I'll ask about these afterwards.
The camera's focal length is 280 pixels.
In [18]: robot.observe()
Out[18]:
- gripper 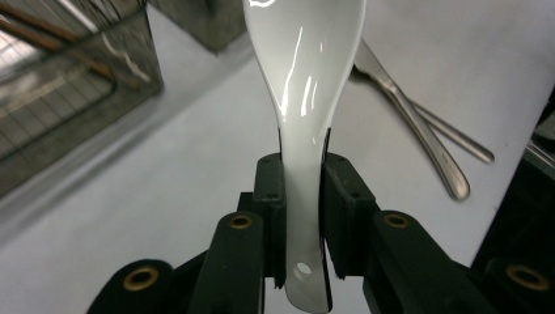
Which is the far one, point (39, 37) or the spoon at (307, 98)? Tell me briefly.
The more distant is point (39, 37).
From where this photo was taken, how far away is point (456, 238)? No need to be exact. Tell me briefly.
Its depth is about 22 cm.
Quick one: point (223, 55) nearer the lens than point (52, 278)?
No.
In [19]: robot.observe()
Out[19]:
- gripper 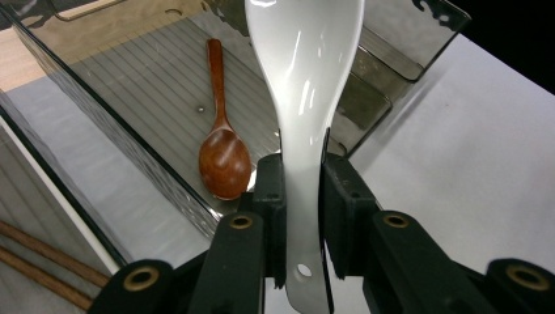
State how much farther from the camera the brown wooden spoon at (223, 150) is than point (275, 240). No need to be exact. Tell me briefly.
I'd say 15 cm.
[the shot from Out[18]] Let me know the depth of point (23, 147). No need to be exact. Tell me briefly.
Roughly 15 cm.
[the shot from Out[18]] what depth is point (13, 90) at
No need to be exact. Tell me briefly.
Close to 13 cm.
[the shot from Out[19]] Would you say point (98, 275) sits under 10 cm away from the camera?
No.
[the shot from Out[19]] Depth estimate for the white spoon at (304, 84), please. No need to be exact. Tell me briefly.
Around 8 cm.
